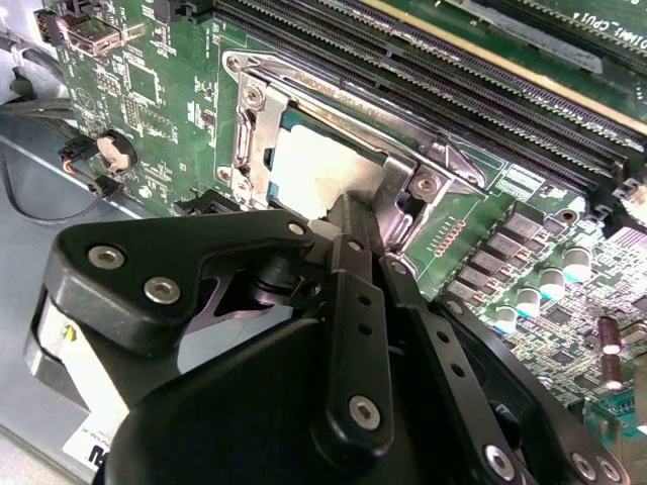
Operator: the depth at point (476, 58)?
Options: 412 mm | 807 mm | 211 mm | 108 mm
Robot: 108 mm
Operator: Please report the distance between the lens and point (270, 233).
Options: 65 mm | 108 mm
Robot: 108 mm
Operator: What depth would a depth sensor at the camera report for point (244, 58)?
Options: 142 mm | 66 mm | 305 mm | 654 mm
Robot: 142 mm
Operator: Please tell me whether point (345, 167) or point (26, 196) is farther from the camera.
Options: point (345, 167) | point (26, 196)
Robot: point (26, 196)
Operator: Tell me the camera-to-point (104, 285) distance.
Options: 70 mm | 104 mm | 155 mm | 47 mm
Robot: 70 mm
